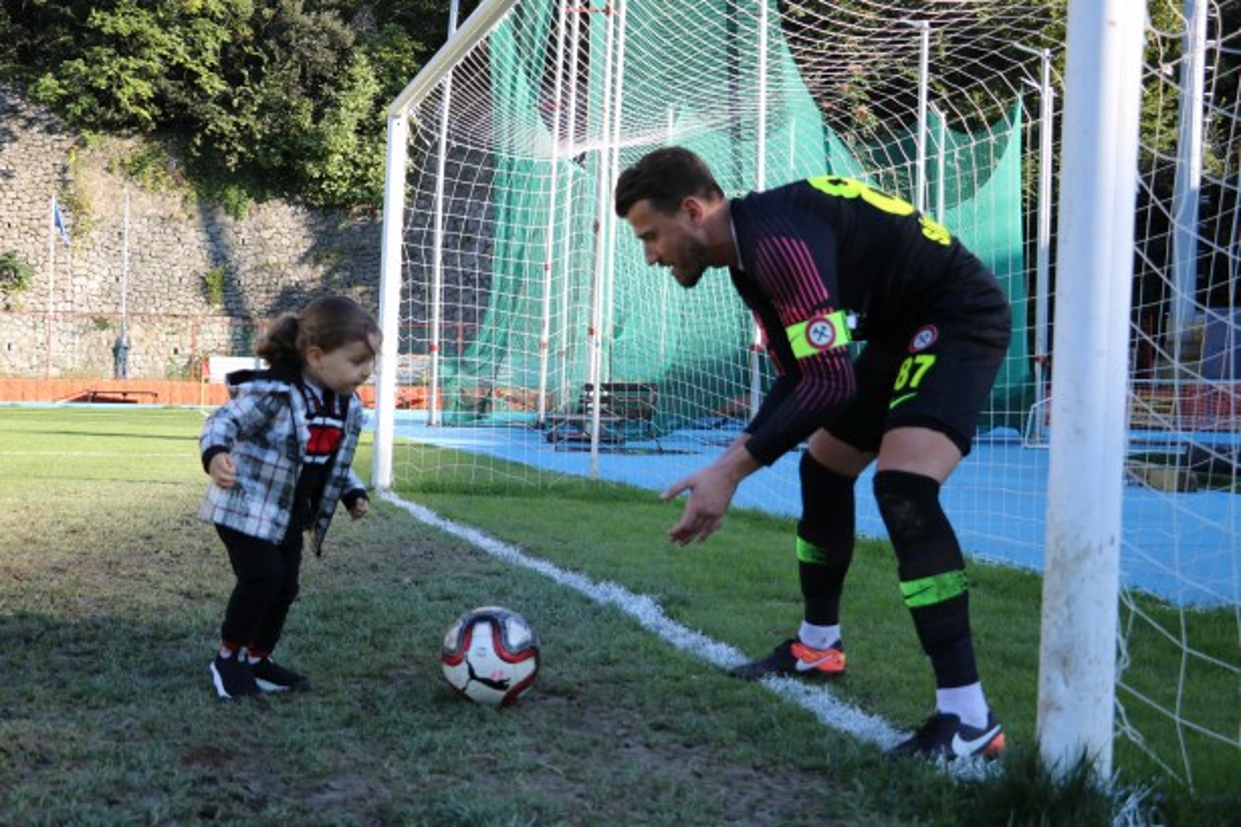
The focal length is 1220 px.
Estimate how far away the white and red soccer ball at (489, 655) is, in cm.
335.7
